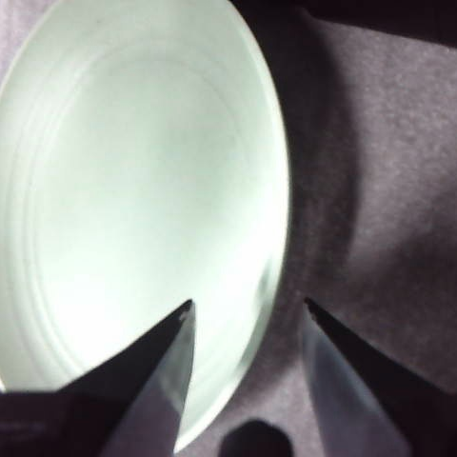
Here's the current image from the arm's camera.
hand lateral shift for the plate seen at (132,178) = 6 centimetres to the left
gripper-frame vertical shift to the plate = 2 centimetres up
remaining stroke from the fingertips to the plate = 8 centimetres
